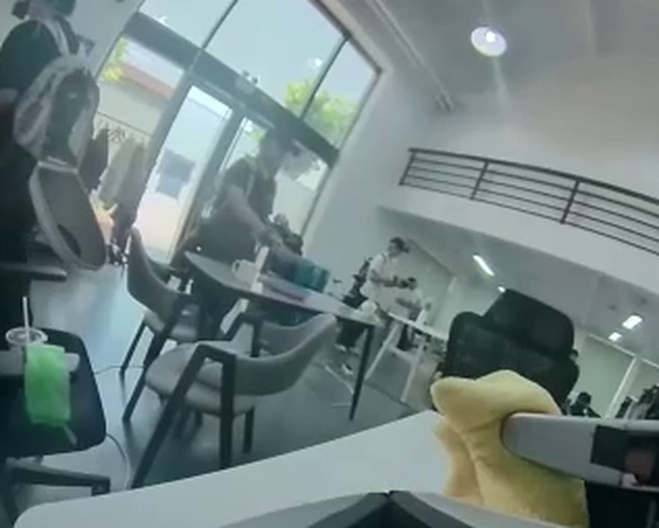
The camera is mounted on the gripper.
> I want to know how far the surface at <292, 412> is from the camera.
Depth: 187.6 cm.
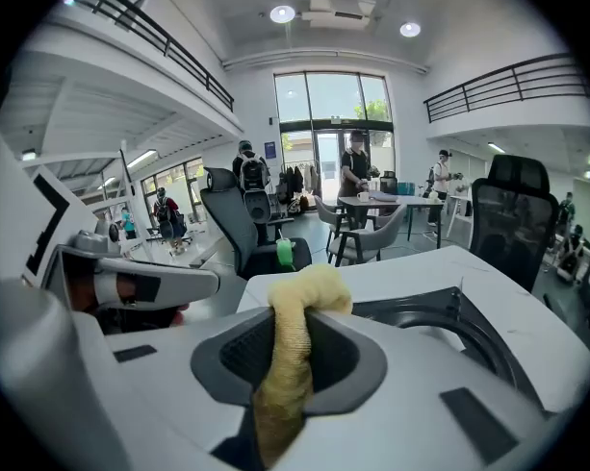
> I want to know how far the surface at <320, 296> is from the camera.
Depth: 9.9 cm.
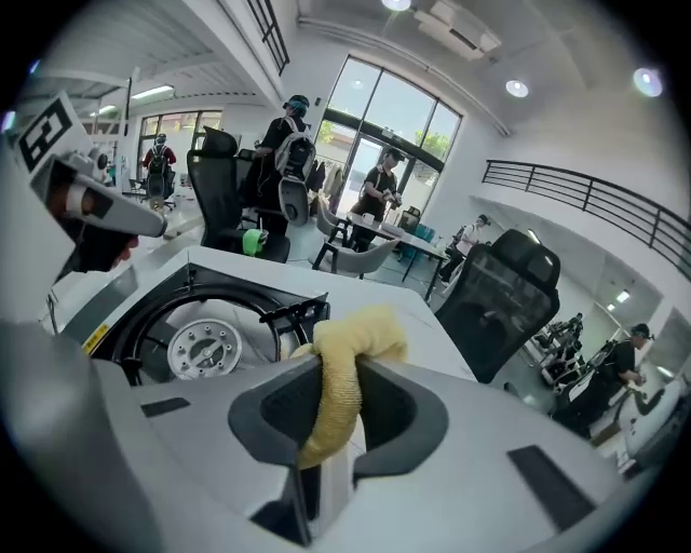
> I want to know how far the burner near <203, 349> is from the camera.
Depth: 11.2 cm.
